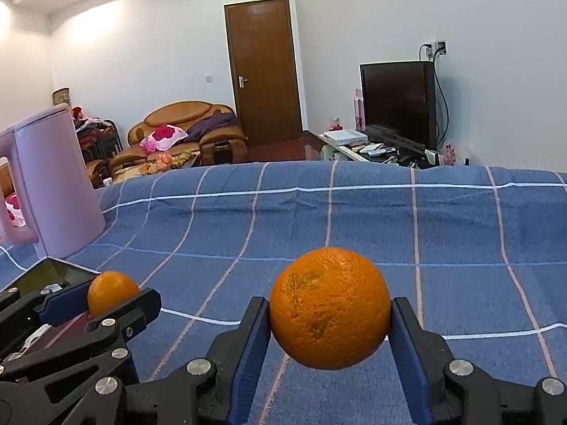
1. Please work out how wide the orange located at 330,299 is.
1.6 in
2. Depth of the orange located at 330,299 from the viewer?
4.0 in
